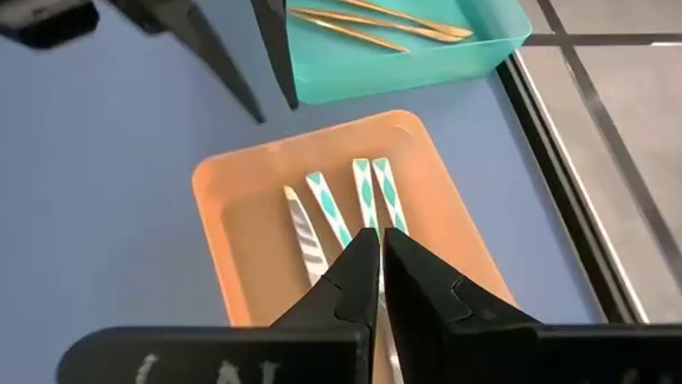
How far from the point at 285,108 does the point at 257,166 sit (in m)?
0.101

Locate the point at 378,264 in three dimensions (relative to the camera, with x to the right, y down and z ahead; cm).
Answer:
(0.8, 1.5, 8.2)

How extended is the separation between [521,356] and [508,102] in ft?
1.437

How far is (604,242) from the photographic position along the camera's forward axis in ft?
1.145

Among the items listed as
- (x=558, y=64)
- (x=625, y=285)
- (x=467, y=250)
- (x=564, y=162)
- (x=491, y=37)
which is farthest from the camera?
(x=558, y=64)

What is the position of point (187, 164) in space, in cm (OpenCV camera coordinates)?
(-13.8, -2.5, 35.0)

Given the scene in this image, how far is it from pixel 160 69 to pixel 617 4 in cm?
226.0

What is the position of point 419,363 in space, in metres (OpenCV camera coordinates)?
(0.015, 0.033, 0.074)

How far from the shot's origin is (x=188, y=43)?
0.153 m

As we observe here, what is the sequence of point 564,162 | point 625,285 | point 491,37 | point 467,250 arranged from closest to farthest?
point 467,250
point 625,285
point 564,162
point 491,37

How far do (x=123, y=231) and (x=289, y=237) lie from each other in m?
0.135

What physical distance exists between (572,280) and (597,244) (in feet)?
0.134

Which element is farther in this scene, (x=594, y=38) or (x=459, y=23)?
(x=594, y=38)

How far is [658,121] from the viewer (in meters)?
1.550

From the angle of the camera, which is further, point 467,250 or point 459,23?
point 459,23

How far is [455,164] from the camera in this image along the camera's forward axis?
0.385m

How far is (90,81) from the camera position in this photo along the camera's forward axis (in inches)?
14.65

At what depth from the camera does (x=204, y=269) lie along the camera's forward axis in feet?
1.030

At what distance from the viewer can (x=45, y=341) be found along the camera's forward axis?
28.0 cm

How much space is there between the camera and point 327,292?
0.227 feet

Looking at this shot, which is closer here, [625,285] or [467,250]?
[467,250]

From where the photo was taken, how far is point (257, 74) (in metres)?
0.400

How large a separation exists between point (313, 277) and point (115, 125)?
23.1 centimetres
